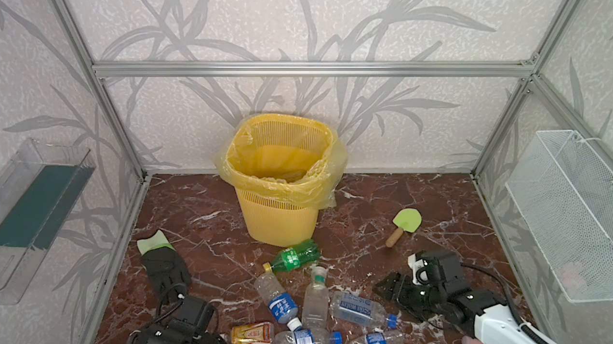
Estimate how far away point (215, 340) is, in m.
0.742
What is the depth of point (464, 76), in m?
1.026
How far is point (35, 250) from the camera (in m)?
0.615
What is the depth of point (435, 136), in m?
1.188
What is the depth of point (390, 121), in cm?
113.8
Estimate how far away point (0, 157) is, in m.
0.693
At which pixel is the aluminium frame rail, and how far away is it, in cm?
(101, 69), 96.1 cm
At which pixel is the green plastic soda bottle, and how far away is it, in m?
(307, 252), 0.973 m
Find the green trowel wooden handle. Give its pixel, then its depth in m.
(409, 219), 1.107 m
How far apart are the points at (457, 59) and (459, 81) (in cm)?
7.1
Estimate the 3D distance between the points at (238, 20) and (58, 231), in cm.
64.0
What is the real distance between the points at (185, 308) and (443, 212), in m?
0.841
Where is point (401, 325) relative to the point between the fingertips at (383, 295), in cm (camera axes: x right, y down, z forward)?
5.3, 8.5, 3.6
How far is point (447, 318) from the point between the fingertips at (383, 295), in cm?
22.8
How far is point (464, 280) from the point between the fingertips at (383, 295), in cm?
22.9
